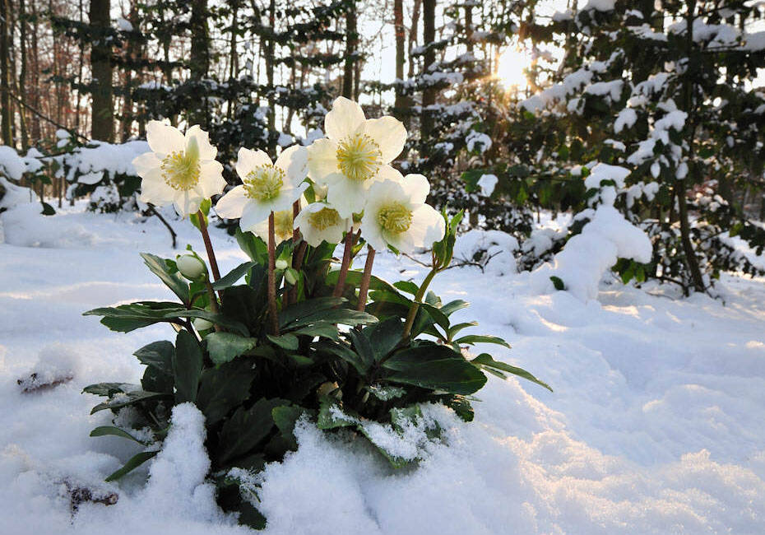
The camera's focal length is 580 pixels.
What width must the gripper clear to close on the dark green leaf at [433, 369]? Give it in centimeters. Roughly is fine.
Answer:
Approximately 3 cm
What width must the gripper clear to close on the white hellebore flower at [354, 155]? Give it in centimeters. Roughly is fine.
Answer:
Approximately 7 cm
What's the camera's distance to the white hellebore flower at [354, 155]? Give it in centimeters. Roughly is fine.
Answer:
Approximately 41 cm
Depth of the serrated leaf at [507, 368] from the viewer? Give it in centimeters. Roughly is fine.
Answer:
Approximately 47 cm
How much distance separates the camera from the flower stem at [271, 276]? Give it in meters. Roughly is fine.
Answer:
Approximately 0.42 m
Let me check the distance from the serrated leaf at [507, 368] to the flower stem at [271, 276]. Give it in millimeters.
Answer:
Approximately 206 mm
